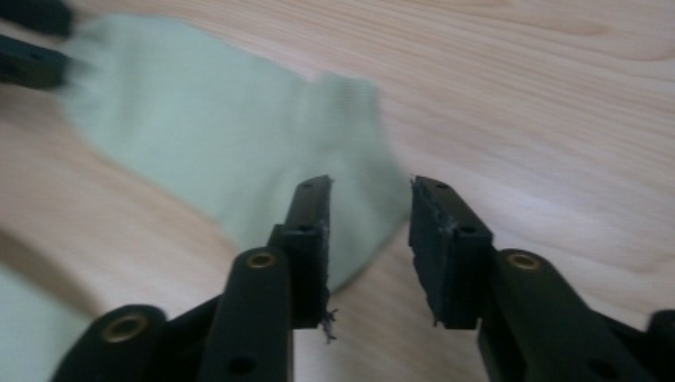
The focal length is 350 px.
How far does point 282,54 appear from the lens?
17.4 centimetres

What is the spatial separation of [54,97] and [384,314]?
192 millimetres

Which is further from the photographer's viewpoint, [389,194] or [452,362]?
[389,194]

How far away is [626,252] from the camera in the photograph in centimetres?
13.8

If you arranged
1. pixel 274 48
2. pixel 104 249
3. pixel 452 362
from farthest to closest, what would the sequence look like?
1. pixel 274 48
2. pixel 104 249
3. pixel 452 362

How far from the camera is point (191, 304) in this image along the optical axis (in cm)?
14.0

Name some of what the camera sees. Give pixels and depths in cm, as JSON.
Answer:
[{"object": "sock", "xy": [199, 134], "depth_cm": 16.3}]

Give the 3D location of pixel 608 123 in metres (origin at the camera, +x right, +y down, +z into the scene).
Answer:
(0.122, -0.030, 0.155)

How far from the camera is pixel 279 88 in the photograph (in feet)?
0.55

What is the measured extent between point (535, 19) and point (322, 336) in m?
0.18

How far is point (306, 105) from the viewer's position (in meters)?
0.17

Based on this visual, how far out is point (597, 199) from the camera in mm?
145

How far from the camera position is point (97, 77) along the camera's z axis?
176 mm

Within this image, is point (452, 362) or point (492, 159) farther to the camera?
point (492, 159)

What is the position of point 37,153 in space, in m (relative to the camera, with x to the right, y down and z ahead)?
(-0.144, -0.018, 0.165)

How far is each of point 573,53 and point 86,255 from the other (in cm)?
24.3

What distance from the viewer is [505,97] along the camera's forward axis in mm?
161

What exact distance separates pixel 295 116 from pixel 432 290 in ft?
0.35
